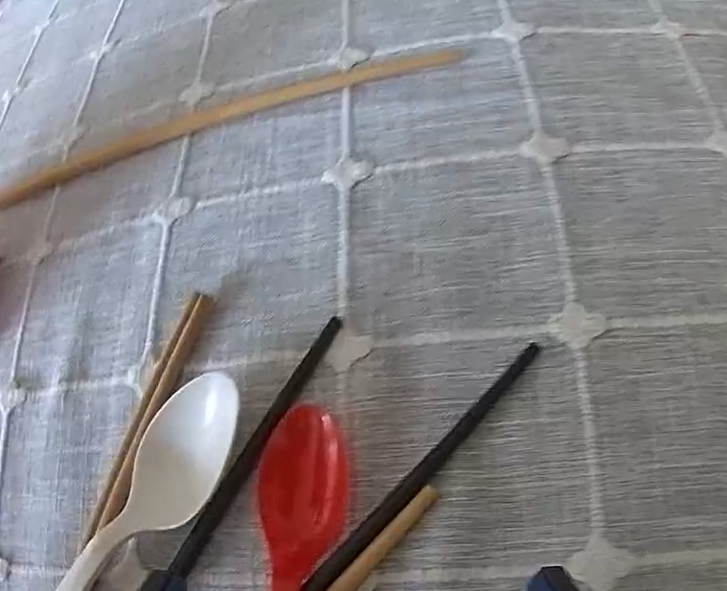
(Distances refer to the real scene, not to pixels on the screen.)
Input: Quick check: how far is point column 711, row 348 from point column 193, row 51?
Output: 26.6cm
Input: Looking at this photo, is point column 210, row 306 or point column 193, row 51 farther from where the picture was taken?
Output: point column 193, row 51
Input: Tell me how far into the scene point column 364, row 435 sits, measured from the camera.
Output: 16.7cm
Input: what is distance of point column 715, row 514 to the camera
Output: 13.1cm
Input: Is the distance from the camera to point column 281, row 488 smaller than the distance from the camera to point column 168, row 386?
Output: yes
Input: How far would I have to move to get from point column 364, row 435 to point column 168, row 386 in a straight line?
Output: 7.0cm
Input: What's the camera's distance to point column 711, row 348?
Output: 15.4cm
Input: Could you work out the distance between point column 281, row 488 and point column 715, row 514?
Output: 12.3cm
